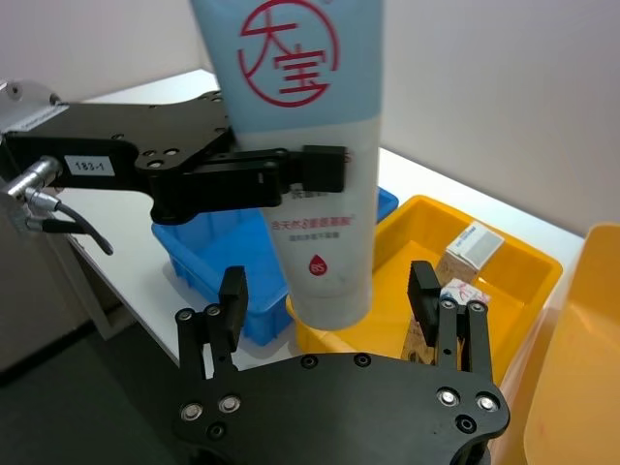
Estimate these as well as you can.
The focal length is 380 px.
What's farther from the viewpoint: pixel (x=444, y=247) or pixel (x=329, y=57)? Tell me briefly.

Out of pixel (x=444, y=247) and pixel (x=329, y=57), the one further from the camera is pixel (x=444, y=247).

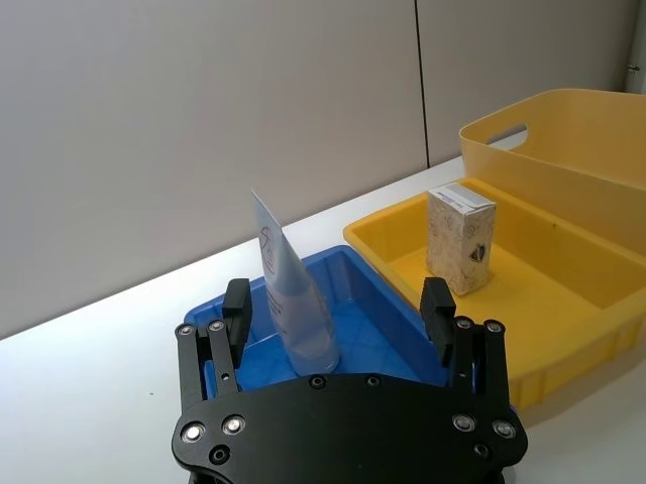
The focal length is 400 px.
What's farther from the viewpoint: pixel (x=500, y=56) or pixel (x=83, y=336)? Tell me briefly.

Out of pixel (x=500, y=56) and pixel (x=83, y=336), the one further from the camera is pixel (x=500, y=56).

